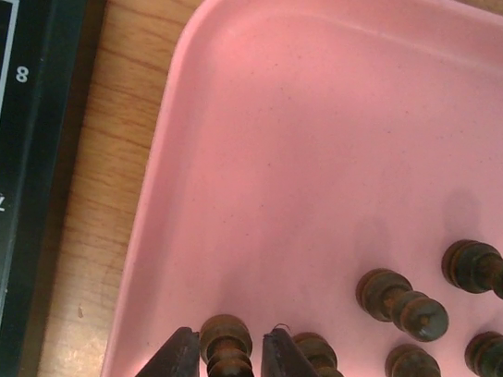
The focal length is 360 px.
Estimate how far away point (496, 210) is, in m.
0.112
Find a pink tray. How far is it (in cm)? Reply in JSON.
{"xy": [339, 139], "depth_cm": 10.6}
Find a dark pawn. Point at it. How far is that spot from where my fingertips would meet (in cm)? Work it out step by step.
Where the fingertips would meet: at (234, 349), depth ≈ 9.5 cm
Dark pawn: at (385, 295), depth ≈ 10.2 cm
Forward = object depth - fingertip depth = 10.2 - 9.5 = 0.7 cm
Right of the fingertips ≈ 4.3 cm
Down from the fingertips ≈ -1.3 cm
Distance = √(forward² + right² + down²) = √(0.7² + 4.3² + (-1.3)²) = 4.5 cm
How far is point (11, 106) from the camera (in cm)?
8.6
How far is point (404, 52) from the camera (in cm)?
10.4
